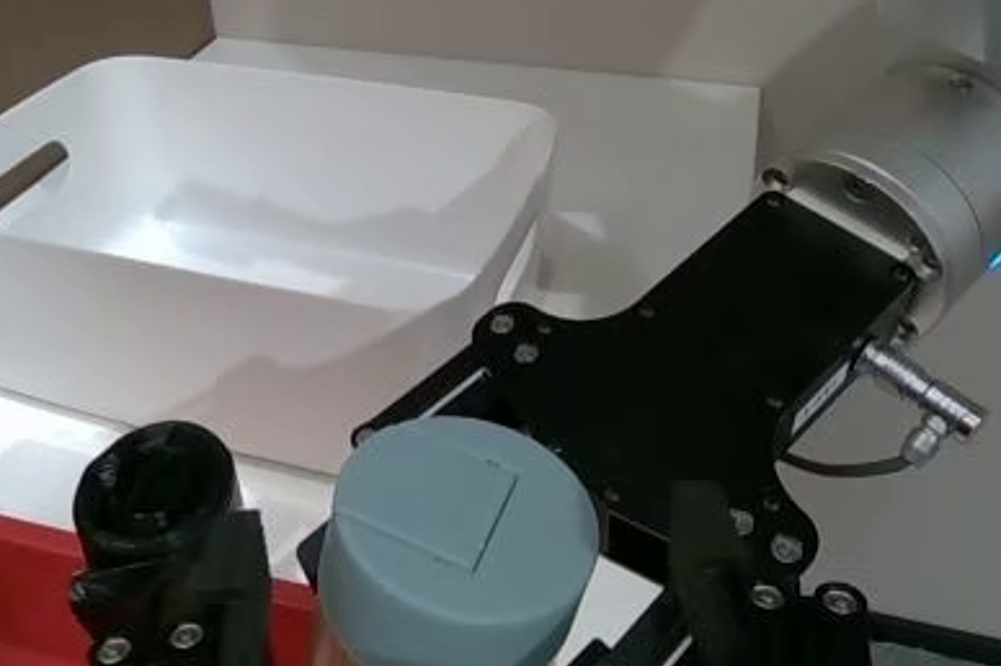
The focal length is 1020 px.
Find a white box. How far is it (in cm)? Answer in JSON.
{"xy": [254, 251], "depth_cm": 64.4}
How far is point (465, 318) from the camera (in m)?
0.432
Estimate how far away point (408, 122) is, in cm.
59.0
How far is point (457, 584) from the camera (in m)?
0.159
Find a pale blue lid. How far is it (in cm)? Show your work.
Pixel: (465, 533)
Opposite edges: (334, 518), (579, 599)
Size in pixels = sqrt((579 - 334)**2 + (599 - 518)**2) = 258 px
Actual size ~ 4.4 cm
Distance = focal length * actual size / size in pixels = 1020 * 4.4 / 258 = 17.4 cm
